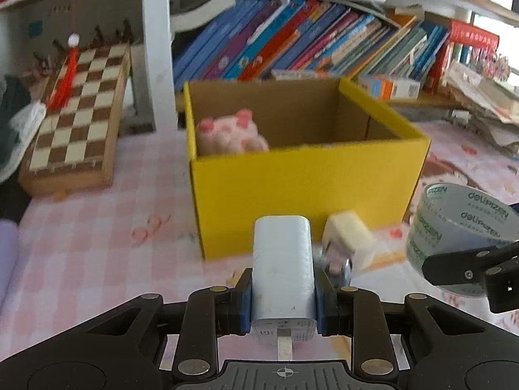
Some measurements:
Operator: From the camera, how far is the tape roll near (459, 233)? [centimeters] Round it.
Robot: 16 cm.
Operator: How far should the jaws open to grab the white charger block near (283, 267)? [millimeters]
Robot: 25 mm.
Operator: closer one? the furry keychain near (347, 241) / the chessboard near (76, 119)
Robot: The furry keychain.
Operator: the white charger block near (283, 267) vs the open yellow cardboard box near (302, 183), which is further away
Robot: The open yellow cardboard box.
